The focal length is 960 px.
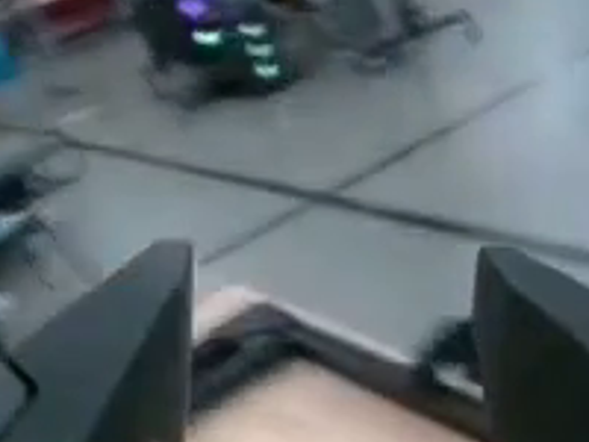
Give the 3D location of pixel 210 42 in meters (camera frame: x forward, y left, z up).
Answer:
(5.445, 0.490, 1.033)

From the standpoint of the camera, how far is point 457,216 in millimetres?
3125

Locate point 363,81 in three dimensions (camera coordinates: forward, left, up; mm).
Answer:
(4954, -353, 732)

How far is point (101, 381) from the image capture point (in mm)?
72

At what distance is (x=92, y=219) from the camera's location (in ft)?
13.952

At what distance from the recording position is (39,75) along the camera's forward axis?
663.6cm

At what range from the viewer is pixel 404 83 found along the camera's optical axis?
4669 mm

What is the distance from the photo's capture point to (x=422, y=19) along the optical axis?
5.359 metres

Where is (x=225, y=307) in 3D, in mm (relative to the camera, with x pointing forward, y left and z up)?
(872, 64, -76)

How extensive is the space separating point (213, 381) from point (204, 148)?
13.001 feet

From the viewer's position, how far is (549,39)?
181.83 inches

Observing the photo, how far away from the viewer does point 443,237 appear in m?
3.021

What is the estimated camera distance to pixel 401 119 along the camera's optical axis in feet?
13.771

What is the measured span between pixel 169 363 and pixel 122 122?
5.665 meters

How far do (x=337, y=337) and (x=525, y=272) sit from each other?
0.670 meters
